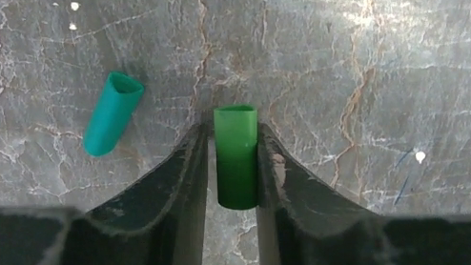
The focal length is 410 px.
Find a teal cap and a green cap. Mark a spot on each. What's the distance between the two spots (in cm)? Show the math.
Teal cap: at (112, 113), depth ≈ 14.2 cm
Green cap: at (236, 160), depth ≈ 12.2 cm
Difference in the image plane ≈ 4.4 cm
Depth difference = 14.2 - 12.2 = 2.0 cm
Total distance = √(difference in the image plane² + depth difference²) = √(4.4² + 2.0²) = 4.8 cm
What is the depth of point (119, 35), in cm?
13.8
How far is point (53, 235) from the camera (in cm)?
3.4
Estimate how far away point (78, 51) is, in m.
0.142
